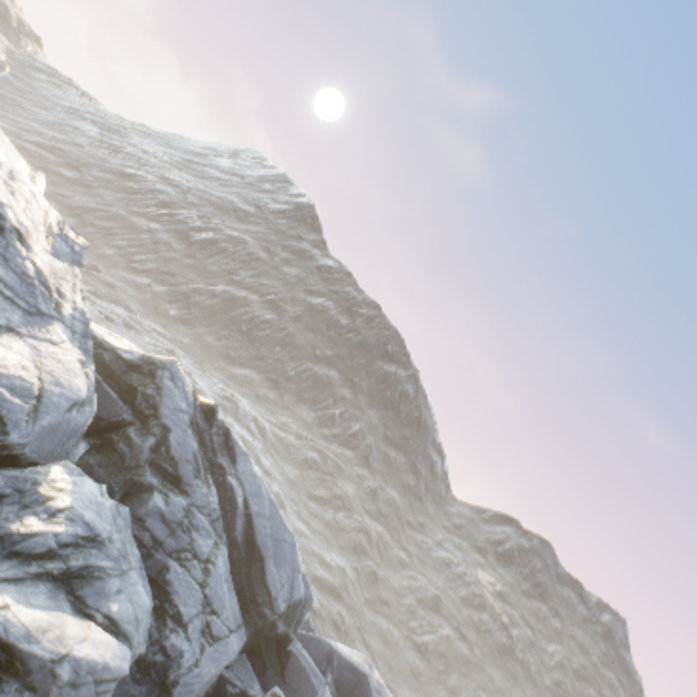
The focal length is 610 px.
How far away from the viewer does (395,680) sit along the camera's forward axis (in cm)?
5781

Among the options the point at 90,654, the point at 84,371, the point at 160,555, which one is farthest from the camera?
the point at 160,555

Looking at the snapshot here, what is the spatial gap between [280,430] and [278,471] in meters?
12.6

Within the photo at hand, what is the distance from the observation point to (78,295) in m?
19.9

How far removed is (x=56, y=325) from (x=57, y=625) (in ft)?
26.8

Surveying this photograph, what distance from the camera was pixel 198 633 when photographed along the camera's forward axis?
20343mm

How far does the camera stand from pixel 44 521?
15.3 metres

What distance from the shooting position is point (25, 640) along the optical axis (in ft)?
41.4

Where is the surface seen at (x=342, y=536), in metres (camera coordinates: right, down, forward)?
(-0.88, 20.74, 71.11)

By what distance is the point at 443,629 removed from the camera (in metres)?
76.0

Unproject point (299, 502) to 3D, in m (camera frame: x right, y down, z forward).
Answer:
(-5.63, 16.44, 68.58)

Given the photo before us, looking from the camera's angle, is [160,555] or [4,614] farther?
[160,555]

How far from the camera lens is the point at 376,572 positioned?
70.7 meters

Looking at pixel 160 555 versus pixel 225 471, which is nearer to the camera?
pixel 160 555

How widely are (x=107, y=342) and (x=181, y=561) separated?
32.1 ft

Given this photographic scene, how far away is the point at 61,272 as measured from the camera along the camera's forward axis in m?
19.3

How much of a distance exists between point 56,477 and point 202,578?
22.8 ft

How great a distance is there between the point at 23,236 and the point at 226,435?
486 inches

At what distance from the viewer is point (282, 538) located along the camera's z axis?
2745 centimetres

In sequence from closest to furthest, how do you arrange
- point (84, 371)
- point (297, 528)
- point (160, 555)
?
1. point (84, 371)
2. point (160, 555)
3. point (297, 528)

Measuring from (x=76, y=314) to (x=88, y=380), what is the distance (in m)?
2.60

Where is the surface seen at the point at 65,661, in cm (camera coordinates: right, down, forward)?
(-588, 638, 1318)

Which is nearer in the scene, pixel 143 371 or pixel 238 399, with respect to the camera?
pixel 143 371
